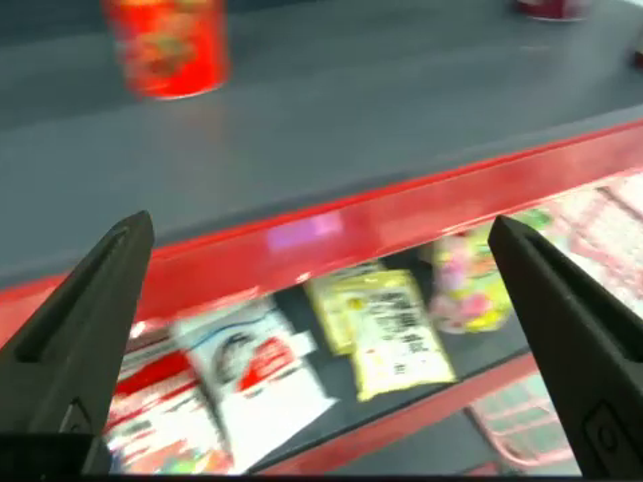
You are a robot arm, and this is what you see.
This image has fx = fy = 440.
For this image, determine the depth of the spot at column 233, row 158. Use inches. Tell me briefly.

Looks like 10.4 inches.

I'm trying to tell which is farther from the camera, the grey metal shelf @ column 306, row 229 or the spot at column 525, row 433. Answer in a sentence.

The spot at column 525, row 433 is the more distant one.

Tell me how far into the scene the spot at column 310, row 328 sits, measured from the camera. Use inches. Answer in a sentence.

I'd estimate 26.0 inches.

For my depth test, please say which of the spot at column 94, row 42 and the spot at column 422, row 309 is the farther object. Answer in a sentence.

I'd go with the spot at column 422, row 309.

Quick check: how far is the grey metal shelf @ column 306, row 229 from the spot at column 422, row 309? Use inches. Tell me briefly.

Around 18.8 inches, point to point.

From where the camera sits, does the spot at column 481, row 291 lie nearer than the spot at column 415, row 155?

Nope.

